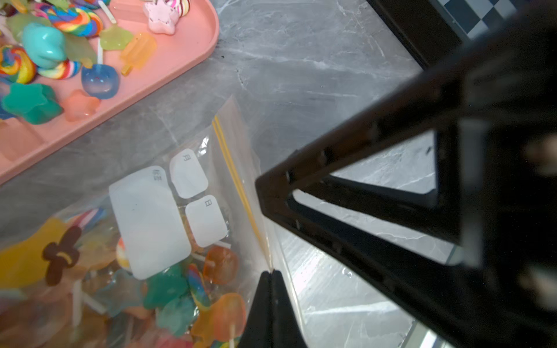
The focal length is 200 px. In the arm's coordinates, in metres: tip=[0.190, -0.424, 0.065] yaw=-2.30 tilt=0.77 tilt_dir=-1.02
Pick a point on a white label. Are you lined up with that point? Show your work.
White label: at (157, 244)
Spot straight below the gripper: (258, 266)
Gap right in the picture ≈ -0.057 m
Gap up in the picture ≈ 0.016 m
Picture right, in the arm's axes = (cos(yaw), sin(yaw)) = (cos(-2.30), sin(-2.30)) = (-0.666, -0.746)
Picture up, in the arm's axes = (-sin(yaw), cos(yaw)) = (0.746, -0.666)
Move = gap right · picture right + gap up · picture up = -0.057 · (-0.666, -0.746) + 0.016 · (0.746, -0.666) = (0.050, 0.032) m
New position = tip + move = (0.190, -0.424) + (0.050, 0.032) = (0.240, -0.392) m
Length of the move = √(0.050² + 0.032²) = 0.059 m
Lined up (within 0.02 m)? 0.059 ≥ 0.02, so no
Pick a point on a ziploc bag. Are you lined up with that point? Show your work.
Ziploc bag: at (140, 268)
Spot straight below the gripper: (258, 266)
Gap right in the picture ≈ -0.063 m
Gap up in the picture ≈ 0.006 m
Picture right, in the arm's axes = (cos(yaw), sin(yaw)) = (cos(-2.30), sin(-2.30)) = (-0.666, -0.746)
Picture up, in the arm's axes = (-sin(yaw), cos(yaw)) = (0.746, -0.666)
Move = gap right · picture right + gap up · picture up = -0.063 · (-0.666, -0.746) + 0.006 · (0.746, -0.666) = (0.046, 0.043) m
New position = tip + move = (0.190, -0.424) + (0.046, 0.043) = (0.236, -0.381) m
Length of the move = √(0.046² + 0.043²) = 0.063 m
Lined up (within 0.02 m)? 0.063 ≥ 0.02, so no
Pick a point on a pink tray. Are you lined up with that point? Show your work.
Pink tray: at (184, 48)
Spot straight below the gripper: (258, 266)
Gap right in the picture ≈ -0.061 m
Gap up in the picture ≈ 0.152 m
Picture right, in the arm's axes = (cos(yaw), sin(yaw)) = (cos(-2.30), sin(-2.30)) = (-0.666, -0.746)
Picture up, in the arm's axes = (-sin(yaw), cos(yaw)) = (0.746, -0.666)
Move = gap right · picture right + gap up · picture up = -0.061 · (-0.666, -0.746) + 0.152 · (0.746, -0.666) = (0.154, -0.056) m
New position = tip + move = (0.190, -0.424) + (0.154, -0.056) = (0.344, -0.480) m
Length of the move = √(0.154² + (-0.056)²) = 0.164 m
Lined up (within 0.02 m)? 0.164 ≥ 0.02, so no
